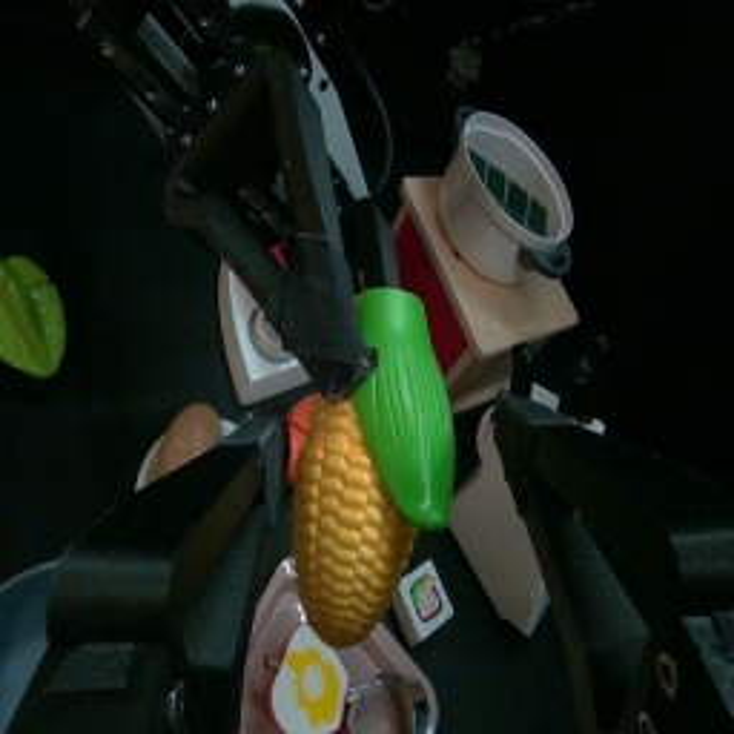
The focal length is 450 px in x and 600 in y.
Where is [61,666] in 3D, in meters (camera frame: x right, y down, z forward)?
(-0.047, 0.035, 0.069)

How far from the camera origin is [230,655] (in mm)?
101

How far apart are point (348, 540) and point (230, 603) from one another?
0.100 feet

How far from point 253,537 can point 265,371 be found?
0.780 ft

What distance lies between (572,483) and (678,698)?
0.04 meters

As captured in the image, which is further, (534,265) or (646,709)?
(534,265)

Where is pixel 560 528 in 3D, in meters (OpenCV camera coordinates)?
(0.050, 0.031, 0.116)

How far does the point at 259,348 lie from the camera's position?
349 millimetres

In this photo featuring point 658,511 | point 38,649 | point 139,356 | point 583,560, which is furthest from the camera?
point 139,356

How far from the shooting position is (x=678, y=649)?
0.07 metres

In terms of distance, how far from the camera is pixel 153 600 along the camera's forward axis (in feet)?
0.23

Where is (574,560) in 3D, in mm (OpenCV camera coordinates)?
(52, 36, 111)

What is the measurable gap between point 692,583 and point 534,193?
0.33 m

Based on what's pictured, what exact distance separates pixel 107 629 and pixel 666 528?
91mm

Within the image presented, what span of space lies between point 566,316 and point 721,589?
0.31 metres

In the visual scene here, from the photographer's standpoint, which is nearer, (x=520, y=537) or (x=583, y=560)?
(x=583, y=560)

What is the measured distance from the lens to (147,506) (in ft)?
0.29

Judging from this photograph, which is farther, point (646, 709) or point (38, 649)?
point (38, 649)

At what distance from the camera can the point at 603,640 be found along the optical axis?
101mm

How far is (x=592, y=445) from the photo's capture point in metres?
0.10

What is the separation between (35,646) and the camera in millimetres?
243

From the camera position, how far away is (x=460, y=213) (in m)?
0.31

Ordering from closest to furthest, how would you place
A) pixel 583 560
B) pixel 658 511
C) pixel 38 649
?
pixel 658 511 → pixel 583 560 → pixel 38 649
